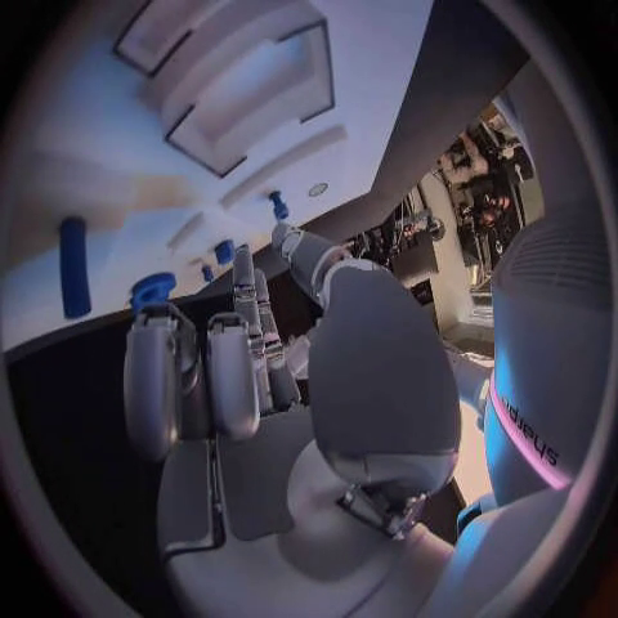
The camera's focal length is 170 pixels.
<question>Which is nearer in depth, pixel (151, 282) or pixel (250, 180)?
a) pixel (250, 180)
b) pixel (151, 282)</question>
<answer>a</answer>
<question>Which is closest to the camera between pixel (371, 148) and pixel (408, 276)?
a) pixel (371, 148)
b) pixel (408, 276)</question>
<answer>a</answer>
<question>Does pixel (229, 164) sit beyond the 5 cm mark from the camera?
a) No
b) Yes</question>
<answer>b</answer>
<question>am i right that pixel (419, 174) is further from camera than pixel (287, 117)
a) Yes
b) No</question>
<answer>a</answer>
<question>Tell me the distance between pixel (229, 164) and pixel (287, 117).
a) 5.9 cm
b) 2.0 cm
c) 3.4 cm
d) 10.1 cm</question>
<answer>c</answer>
